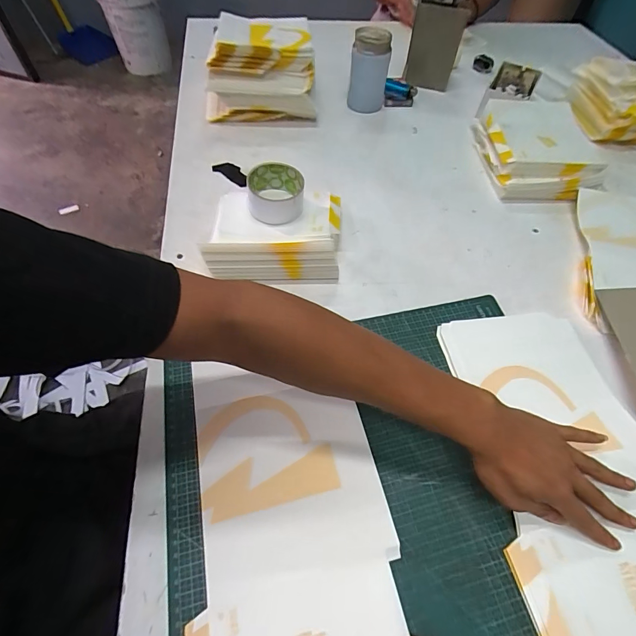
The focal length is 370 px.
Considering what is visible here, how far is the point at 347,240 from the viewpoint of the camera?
571 millimetres

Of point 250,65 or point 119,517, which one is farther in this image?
point 250,65

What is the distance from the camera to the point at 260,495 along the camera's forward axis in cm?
36.4

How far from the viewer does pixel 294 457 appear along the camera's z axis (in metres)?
0.39

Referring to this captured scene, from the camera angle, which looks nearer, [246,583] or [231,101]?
[246,583]

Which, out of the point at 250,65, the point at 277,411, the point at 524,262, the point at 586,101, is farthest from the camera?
the point at 586,101

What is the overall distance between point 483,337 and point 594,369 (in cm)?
14.2

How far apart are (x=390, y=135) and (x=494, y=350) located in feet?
1.69

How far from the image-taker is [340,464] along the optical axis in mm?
381

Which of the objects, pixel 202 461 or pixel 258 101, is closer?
pixel 202 461

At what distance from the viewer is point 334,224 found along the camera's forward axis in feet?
1.83

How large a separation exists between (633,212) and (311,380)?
66.1cm

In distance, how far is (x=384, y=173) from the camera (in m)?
0.69

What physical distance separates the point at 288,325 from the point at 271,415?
16.2 centimetres

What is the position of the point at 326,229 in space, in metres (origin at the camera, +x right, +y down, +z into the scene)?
(0.014, -0.131, 0.542)

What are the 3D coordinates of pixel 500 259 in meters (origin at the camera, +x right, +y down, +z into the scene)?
(0.284, -0.092, 0.565)

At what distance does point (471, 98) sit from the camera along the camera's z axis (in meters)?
0.84

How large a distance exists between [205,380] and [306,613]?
0.790 ft

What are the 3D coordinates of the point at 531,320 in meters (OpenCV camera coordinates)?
(0.293, 0.004, 0.497)

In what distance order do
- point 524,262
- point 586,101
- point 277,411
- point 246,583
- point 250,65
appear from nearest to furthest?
point 246,583 < point 277,411 < point 524,262 < point 250,65 < point 586,101

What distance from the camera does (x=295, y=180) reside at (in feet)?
1.87

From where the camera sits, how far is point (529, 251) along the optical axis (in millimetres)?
575

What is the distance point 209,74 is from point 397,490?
0.78 metres
